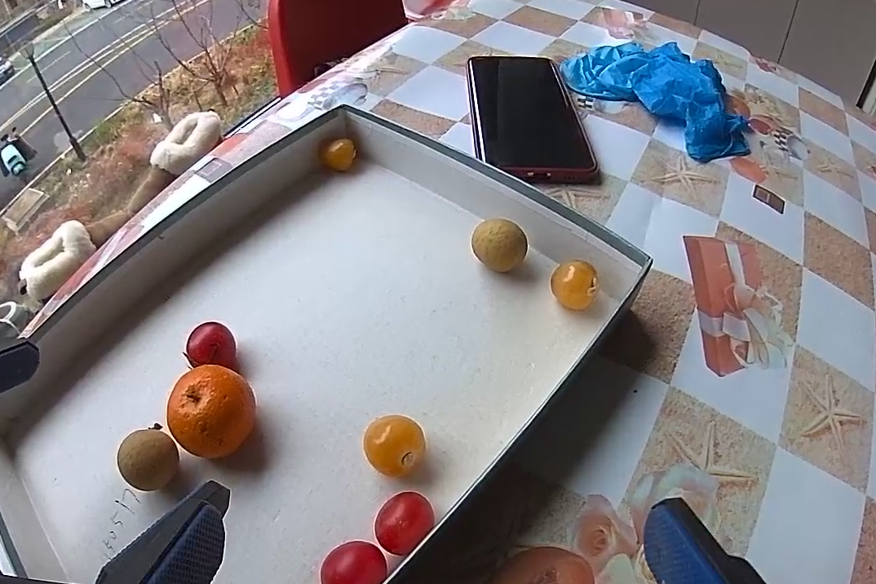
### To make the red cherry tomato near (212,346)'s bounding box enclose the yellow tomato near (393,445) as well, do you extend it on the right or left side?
Right.

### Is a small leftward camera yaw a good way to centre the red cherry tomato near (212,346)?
Yes.

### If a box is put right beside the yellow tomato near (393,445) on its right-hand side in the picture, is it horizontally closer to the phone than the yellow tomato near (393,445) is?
Yes.

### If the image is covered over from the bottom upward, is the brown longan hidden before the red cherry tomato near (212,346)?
Yes.

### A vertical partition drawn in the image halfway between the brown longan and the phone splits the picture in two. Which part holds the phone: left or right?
Right.

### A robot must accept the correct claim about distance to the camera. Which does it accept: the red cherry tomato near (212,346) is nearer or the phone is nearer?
The red cherry tomato is nearer.

